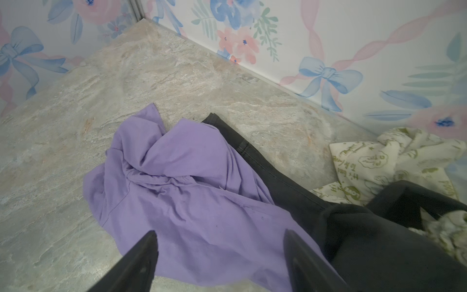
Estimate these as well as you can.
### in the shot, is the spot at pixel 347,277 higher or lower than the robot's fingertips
Lower.

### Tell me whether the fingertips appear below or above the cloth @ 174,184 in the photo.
Below.

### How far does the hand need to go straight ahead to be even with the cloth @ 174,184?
212 mm.

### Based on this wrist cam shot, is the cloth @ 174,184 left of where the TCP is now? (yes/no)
Yes.

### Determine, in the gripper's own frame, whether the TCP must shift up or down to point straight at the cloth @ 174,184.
Down.

